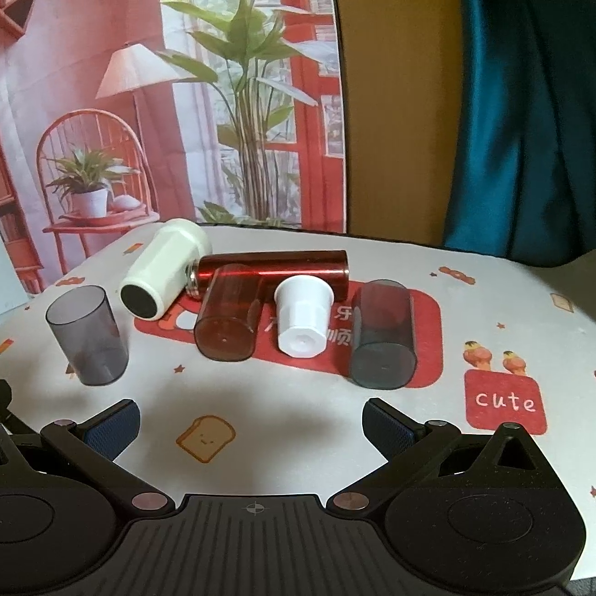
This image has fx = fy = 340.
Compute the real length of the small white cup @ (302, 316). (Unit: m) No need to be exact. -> 0.09 metres.
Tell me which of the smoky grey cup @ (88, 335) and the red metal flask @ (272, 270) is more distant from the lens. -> The red metal flask.
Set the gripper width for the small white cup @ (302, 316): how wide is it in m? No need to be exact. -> 0.05 metres.
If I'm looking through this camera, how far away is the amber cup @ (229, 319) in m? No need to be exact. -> 0.33 metres.
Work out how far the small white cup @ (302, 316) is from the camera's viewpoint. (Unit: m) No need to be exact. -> 0.33 metres.
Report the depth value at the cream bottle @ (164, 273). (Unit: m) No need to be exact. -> 0.41 metres.
